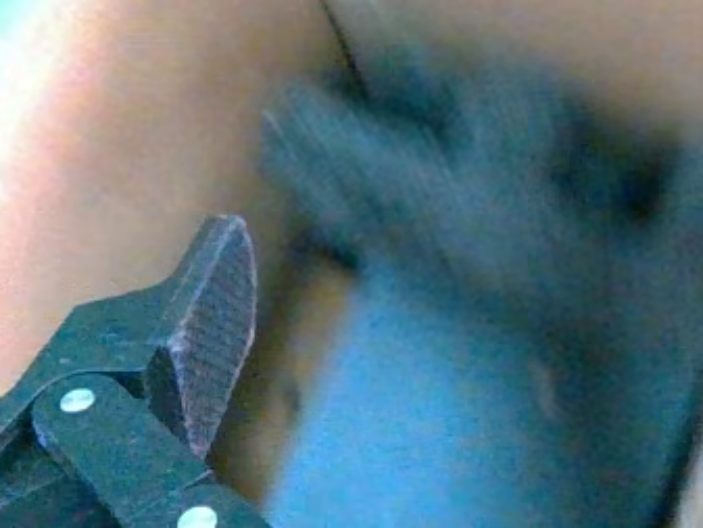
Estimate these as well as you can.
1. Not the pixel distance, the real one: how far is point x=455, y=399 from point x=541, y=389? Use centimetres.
3.9 centimetres
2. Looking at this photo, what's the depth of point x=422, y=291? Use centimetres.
41.5 centimetres
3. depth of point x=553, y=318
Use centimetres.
39.7 centimetres
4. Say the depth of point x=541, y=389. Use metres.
0.405 metres
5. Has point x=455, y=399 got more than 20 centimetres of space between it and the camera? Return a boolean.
true
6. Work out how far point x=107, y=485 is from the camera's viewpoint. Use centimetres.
9.4 centimetres
